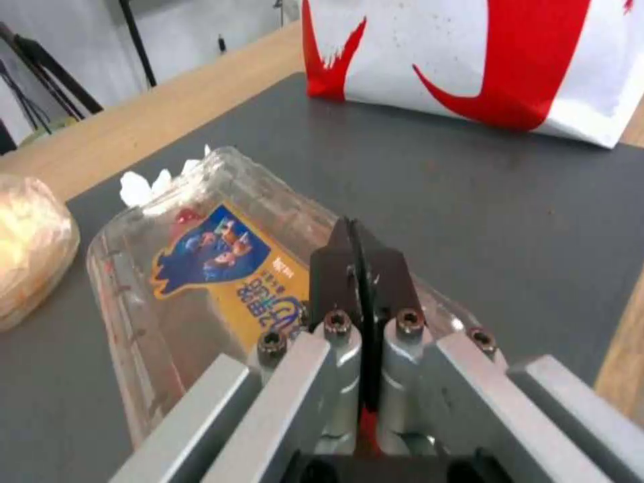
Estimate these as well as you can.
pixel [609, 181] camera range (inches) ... 7
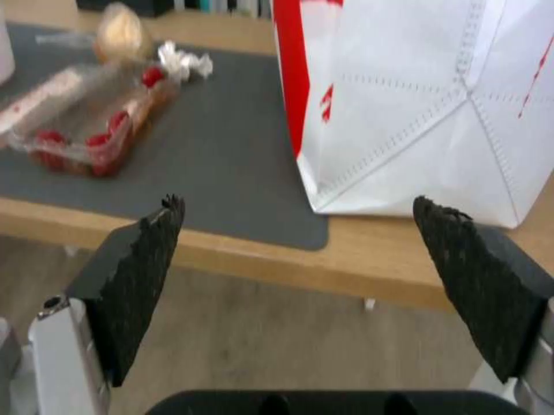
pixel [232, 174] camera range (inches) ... 12
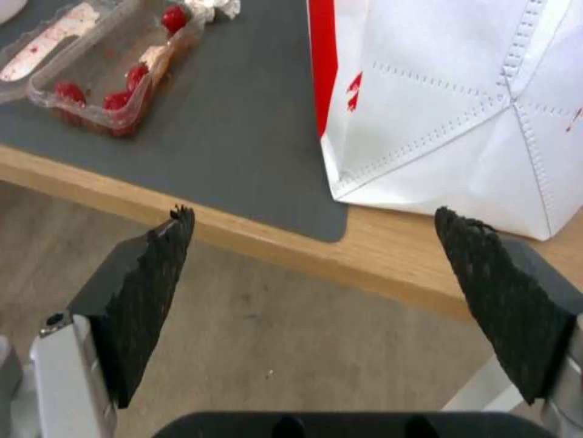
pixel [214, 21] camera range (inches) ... 17
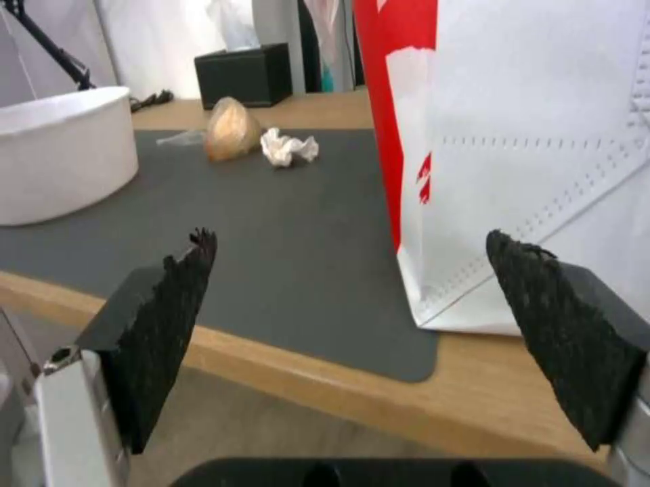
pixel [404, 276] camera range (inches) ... 9
